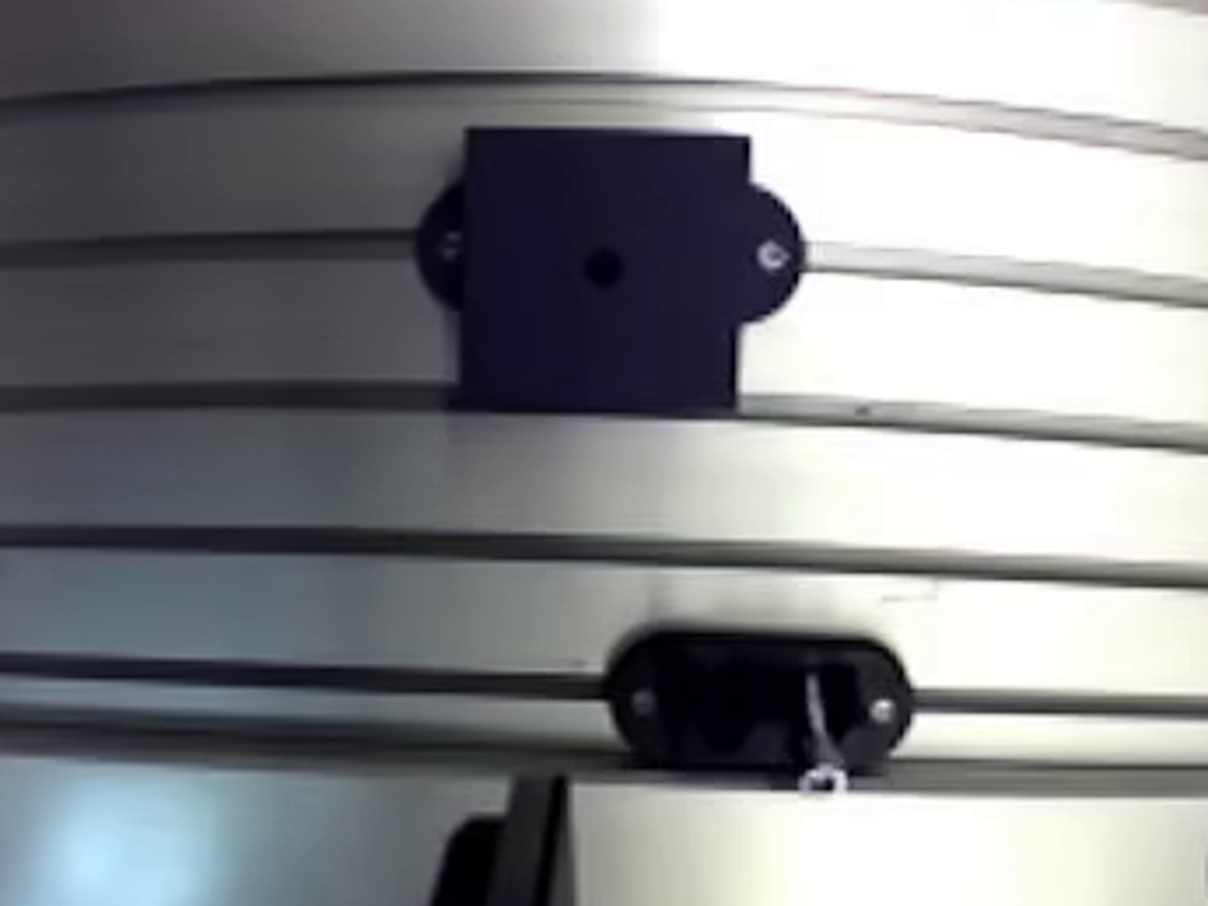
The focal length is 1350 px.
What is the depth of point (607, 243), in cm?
33.9
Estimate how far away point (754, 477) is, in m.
0.43
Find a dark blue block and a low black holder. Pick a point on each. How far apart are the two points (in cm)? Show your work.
Dark blue block: at (604, 267), depth ≈ 34.4 cm
Low black holder: at (751, 701), depth ≈ 45.0 cm
Difference across the image ≈ 12.6 cm
Depth difference = 45.0 - 34.4 = 10.6 cm
Total distance = √(difference across the image² + depth difference²) = √(12.6² + 10.6²) = 16.5 cm
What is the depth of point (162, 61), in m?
0.38
